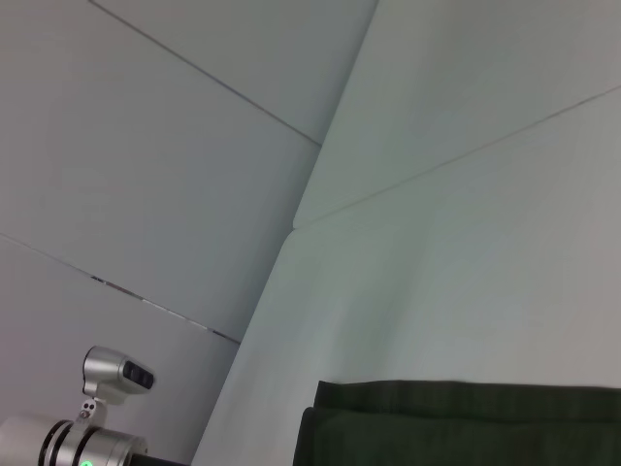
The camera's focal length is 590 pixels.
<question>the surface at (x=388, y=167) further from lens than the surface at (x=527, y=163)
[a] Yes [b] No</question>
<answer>a</answer>
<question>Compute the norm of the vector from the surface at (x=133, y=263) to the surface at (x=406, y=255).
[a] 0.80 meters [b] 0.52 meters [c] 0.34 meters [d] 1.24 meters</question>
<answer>b</answer>
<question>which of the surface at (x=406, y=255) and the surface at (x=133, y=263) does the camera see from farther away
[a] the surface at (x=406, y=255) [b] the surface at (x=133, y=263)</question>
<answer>b</answer>
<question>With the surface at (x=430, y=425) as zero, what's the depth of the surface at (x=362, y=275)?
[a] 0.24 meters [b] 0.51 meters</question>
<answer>a</answer>
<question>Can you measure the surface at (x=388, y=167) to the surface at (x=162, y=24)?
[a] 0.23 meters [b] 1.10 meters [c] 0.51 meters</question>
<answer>c</answer>
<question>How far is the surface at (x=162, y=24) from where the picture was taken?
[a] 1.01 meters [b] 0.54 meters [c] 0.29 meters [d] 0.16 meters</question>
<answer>a</answer>
